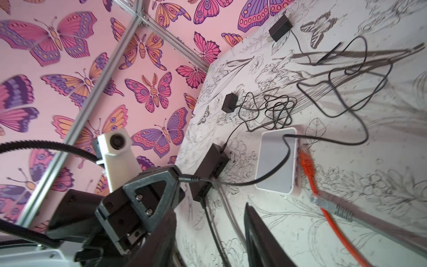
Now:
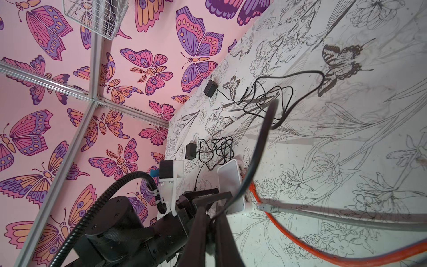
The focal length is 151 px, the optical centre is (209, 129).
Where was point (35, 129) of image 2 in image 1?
[79, 31]
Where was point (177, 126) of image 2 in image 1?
[219, 71]
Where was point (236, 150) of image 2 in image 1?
[298, 118]
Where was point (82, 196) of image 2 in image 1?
[115, 112]
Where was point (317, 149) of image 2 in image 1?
out of view
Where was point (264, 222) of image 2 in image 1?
[314, 218]
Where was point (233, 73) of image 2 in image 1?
[327, 8]
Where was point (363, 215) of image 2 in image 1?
out of view
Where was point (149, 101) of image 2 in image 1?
[195, 33]
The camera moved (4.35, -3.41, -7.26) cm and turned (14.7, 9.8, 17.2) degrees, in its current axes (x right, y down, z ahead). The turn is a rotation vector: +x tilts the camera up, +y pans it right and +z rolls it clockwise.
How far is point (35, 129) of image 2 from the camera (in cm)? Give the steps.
Same point in image 1: (79, 31)
Lens distortion: small, but non-square pixels can throw off triangulation
Depth ≈ 60.4 cm
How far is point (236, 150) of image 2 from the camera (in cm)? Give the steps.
Same point in image 1: (298, 118)
Lens distortion: small
Without the rotation = (298, 118) rotated by (-14.7, -9.8, -17.2) degrees = (265, 136)
Disparity in x = 265 − 236 = 29 px
Pixels from centre = 265 − 209 = 56 px
Depth = (focal length × move right − pixels from centre × move ahead) / disparity = (151 × 4.35 − 56 × (-7.26)) / 29 = (656.85 − (-406.56)) / 29 = 1063.41 / 29 = 36.7 cm
